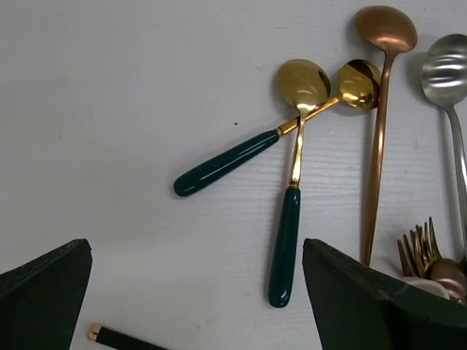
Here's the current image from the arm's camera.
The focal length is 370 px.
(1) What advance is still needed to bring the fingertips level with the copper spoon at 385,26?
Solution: 0.193 metres
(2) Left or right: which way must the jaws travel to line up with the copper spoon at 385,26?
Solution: Right
